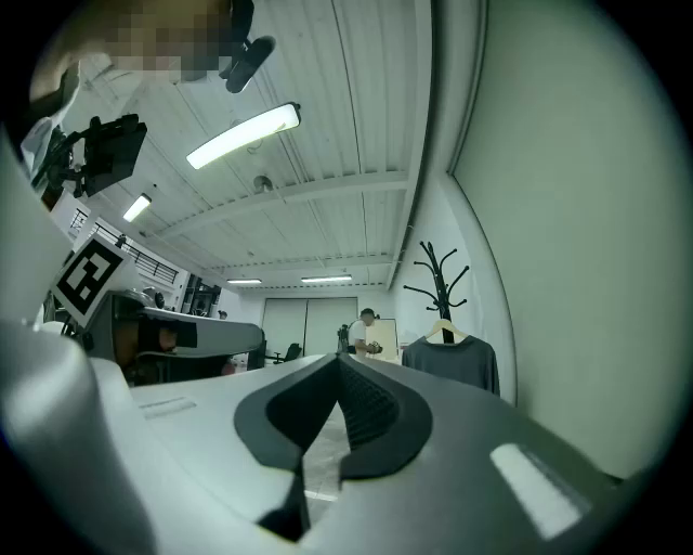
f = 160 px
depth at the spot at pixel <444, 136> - 1.02 m
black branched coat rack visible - yes
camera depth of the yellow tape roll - yellow tape roll not found
